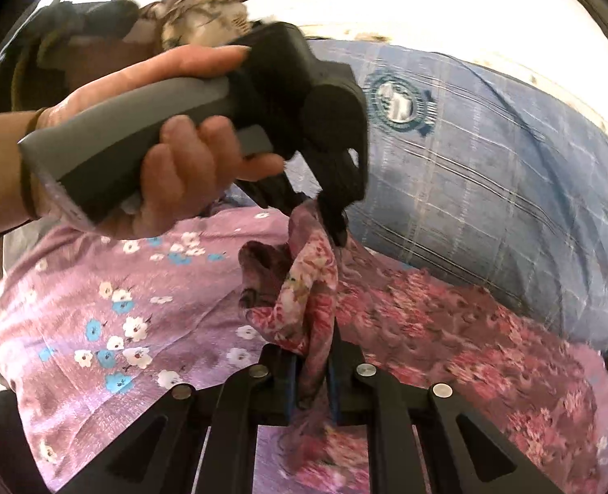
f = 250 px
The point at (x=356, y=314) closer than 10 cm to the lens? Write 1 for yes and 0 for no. 0
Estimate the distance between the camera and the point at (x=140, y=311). 18.1 cm
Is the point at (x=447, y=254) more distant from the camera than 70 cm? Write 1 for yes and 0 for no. 0
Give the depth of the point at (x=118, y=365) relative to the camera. 13.4 cm
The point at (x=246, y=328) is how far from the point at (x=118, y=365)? 11.2 cm
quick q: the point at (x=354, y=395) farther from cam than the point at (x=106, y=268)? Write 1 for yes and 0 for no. 0
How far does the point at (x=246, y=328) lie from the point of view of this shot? 19.0 cm
